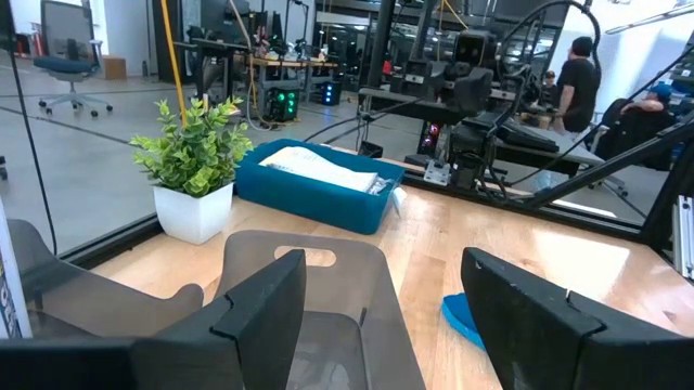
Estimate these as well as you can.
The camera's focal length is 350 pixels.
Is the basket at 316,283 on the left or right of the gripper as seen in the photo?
left
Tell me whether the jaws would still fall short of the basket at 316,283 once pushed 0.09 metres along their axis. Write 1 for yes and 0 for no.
1
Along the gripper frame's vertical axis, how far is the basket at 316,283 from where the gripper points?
0.134 metres down
